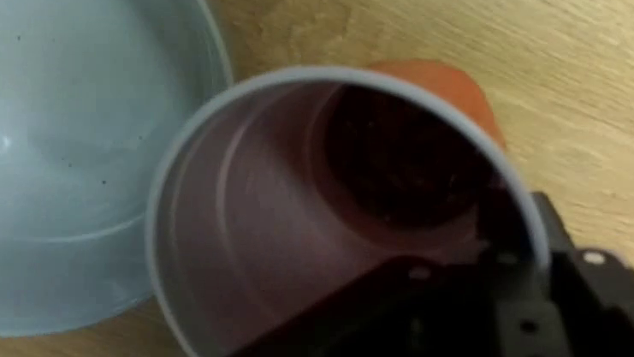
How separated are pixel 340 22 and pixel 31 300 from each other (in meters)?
0.165

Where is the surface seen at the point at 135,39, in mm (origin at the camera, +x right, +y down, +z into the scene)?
(-72, -56, 261)

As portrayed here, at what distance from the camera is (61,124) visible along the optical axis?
277mm

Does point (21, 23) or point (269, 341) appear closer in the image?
point (269, 341)

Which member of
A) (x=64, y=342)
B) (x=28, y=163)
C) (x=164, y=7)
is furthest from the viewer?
(x=64, y=342)

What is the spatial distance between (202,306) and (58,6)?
5.96 inches

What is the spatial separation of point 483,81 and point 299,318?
0.190 m

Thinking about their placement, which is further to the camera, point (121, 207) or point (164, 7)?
point (121, 207)

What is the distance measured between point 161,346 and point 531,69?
0.227m

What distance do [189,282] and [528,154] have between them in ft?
0.582

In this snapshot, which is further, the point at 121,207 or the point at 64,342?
the point at 64,342

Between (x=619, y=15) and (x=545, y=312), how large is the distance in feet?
0.664

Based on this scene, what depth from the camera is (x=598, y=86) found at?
26.8 centimetres

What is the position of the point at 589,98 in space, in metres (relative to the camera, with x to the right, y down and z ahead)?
(0.122, -0.036, 0.270)

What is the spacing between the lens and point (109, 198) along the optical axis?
28.5cm

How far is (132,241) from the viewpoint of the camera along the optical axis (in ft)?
0.906

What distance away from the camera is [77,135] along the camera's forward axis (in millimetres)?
278

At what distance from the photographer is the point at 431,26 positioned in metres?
0.260

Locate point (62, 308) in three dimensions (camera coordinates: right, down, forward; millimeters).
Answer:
(-98, 51, 257)

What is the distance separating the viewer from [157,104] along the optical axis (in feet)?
0.891

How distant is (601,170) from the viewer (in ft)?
0.932

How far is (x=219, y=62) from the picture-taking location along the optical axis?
0.214 meters

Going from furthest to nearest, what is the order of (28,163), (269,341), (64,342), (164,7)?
(64,342), (28,163), (164,7), (269,341)
